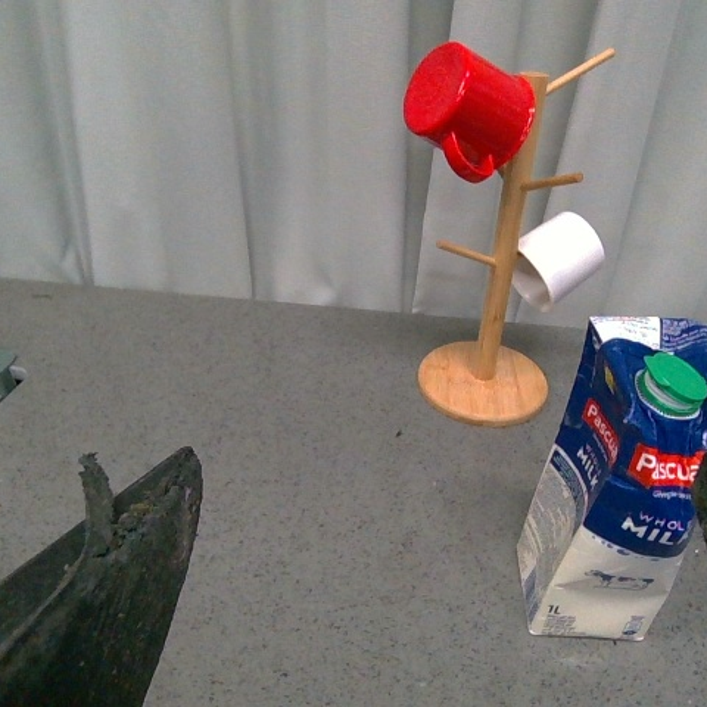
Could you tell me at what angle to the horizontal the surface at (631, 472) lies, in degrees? 88
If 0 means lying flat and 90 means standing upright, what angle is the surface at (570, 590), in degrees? 83
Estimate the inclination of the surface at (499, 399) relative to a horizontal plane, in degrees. 0
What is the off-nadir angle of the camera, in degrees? 57
